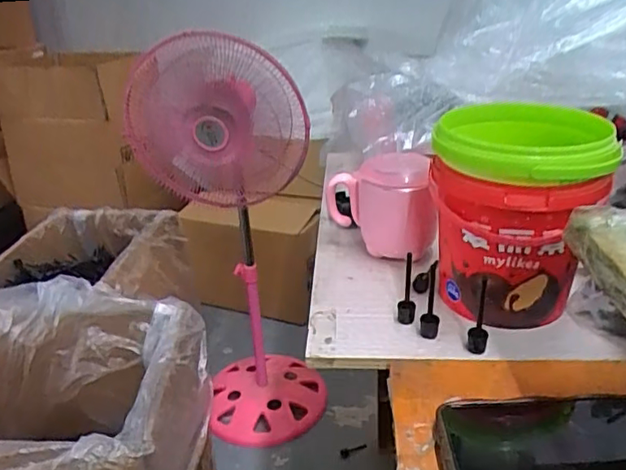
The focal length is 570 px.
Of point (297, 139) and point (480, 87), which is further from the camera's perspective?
point (297, 139)

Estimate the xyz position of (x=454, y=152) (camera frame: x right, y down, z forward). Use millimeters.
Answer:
(106, -62, 426)

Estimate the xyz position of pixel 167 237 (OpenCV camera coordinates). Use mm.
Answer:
(-337, 5, 1322)

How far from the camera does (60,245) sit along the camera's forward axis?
1.38 metres

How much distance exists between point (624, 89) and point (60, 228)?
50.41 inches

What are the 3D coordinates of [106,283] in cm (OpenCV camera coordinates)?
(-40.2, 9.4, 110.5)

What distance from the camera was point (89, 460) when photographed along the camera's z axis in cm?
68.4

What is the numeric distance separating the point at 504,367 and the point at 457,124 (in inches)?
7.87

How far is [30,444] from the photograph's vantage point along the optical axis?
702 millimetres

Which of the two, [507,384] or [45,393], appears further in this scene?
[45,393]

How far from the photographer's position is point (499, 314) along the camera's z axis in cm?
45.2

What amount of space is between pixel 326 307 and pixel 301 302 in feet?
3.71

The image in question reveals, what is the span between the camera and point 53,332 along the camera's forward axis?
91.8 centimetres

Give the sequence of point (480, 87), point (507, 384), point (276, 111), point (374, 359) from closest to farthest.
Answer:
point (507, 384) < point (374, 359) < point (480, 87) < point (276, 111)

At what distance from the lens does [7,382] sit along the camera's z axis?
3.279 ft

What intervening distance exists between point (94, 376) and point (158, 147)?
0.47 m

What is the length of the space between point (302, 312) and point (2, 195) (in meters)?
1.39

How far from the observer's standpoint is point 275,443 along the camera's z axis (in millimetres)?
1297

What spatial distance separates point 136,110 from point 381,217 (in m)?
0.67

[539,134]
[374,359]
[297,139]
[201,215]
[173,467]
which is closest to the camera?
[374,359]

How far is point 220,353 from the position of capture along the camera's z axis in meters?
1.62

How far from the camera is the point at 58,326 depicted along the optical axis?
0.94m
